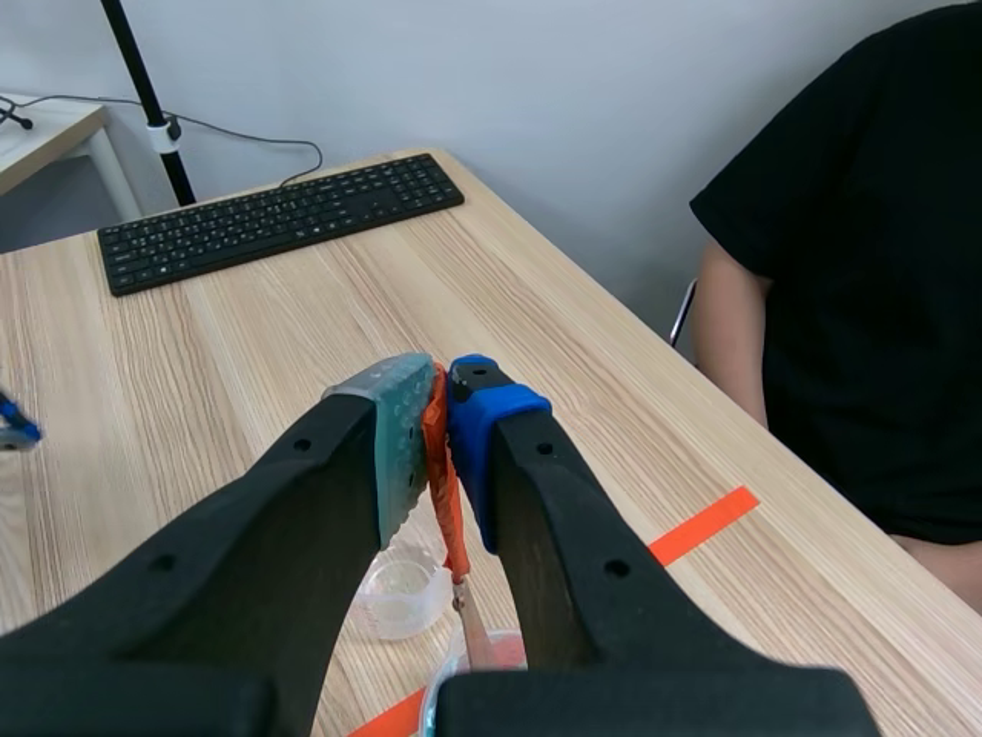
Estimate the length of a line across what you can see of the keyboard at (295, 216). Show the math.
Real span ≈ 41.9 cm
Edge pixels: (105, 264), (449, 178)
Span in pixels = √((449 − 105)² + (264 − 178)²) = 355 px
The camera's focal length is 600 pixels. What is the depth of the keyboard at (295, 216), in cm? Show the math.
Distance from the camera = focal length × real span / span in pixels = 600 × 41.9 / 355 = 70.8 cm
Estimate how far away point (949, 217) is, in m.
0.523
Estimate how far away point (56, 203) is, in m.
1.005
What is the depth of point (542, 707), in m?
0.043
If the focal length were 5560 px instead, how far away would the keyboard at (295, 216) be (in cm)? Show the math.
Distance from the camera = focal length × real span / span in pixels = 5560 × 41.9 / 355 = 656.2 cm
